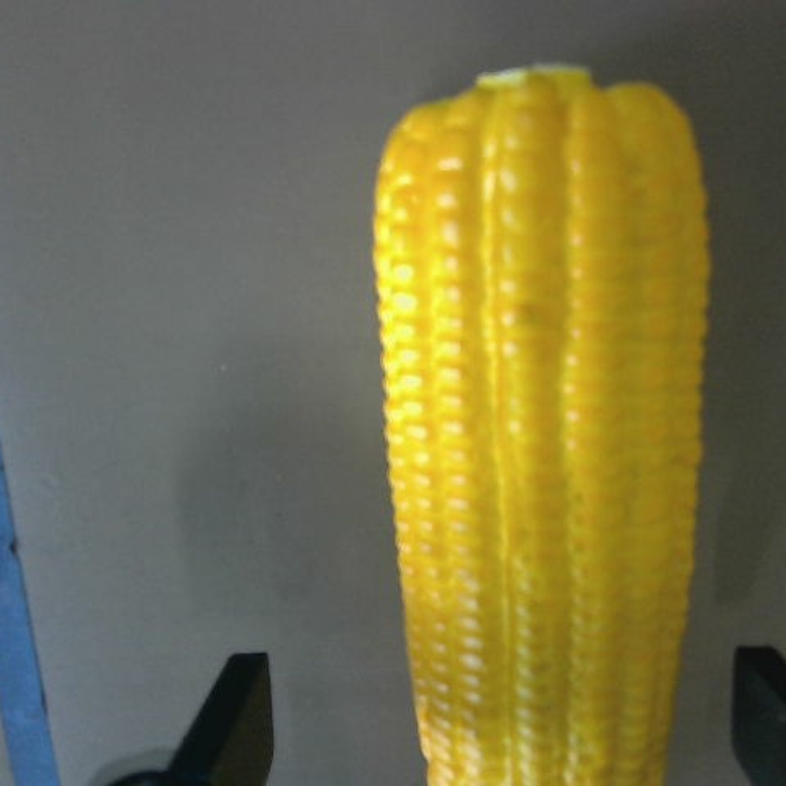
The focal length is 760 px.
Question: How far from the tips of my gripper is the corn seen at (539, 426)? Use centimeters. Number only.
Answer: 7.9

